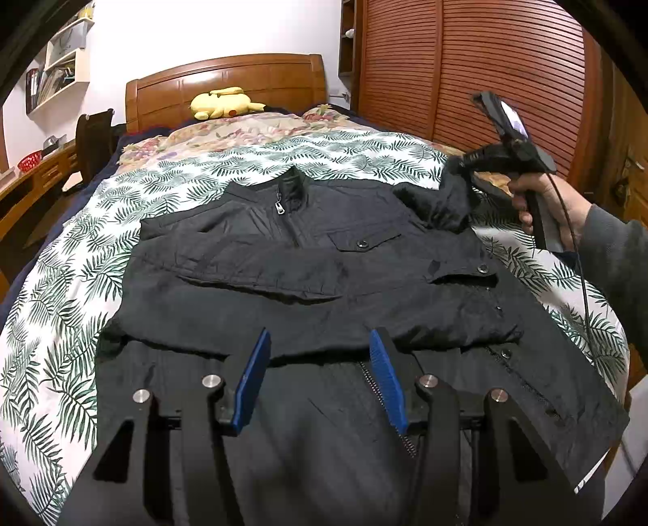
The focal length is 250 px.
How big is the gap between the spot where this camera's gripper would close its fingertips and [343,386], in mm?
80

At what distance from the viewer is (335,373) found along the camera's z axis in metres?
0.192

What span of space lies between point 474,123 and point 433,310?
2.977ft

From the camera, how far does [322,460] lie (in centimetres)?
13.1

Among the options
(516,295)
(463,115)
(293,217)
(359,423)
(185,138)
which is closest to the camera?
(359,423)

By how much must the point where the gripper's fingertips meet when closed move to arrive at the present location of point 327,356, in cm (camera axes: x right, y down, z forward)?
(0.5, 4.0, 7.6)

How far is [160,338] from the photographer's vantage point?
197mm

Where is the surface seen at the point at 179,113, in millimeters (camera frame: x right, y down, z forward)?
(-927, -1019, 1185)

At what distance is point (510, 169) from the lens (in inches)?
9.30

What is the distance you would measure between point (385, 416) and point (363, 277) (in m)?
0.165

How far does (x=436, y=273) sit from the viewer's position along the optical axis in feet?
0.889

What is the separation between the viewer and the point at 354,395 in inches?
6.87

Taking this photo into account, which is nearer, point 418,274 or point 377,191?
point 418,274

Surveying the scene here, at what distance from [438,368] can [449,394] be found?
0.479 feet

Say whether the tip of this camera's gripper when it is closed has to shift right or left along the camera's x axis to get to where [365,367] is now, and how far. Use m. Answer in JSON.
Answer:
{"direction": "right", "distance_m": 0.037}

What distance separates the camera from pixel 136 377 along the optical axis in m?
0.165

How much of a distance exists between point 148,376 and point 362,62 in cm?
178.2

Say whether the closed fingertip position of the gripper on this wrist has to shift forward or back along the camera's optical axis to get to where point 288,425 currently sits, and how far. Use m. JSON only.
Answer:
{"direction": "forward", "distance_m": 0.024}

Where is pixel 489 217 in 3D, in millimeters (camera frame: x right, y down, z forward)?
(362, -111, 440)

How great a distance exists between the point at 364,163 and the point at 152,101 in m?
1.559

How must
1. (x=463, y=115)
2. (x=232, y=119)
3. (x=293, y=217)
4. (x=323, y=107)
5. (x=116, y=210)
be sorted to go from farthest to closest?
1. (x=323, y=107)
2. (x=232, y=119)
3. (x=463, y=115)
4. (x=116, y=210)
5. (x=293, y=217)

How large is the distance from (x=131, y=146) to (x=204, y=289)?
54.74 inches

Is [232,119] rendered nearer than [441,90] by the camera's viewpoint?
No

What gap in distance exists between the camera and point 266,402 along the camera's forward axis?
170 mm

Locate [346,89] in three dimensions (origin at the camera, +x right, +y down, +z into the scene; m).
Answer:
(0.199, -1.465, 1.635)

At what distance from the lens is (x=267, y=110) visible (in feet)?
4.294

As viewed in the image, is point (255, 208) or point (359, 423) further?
point (255, 208)
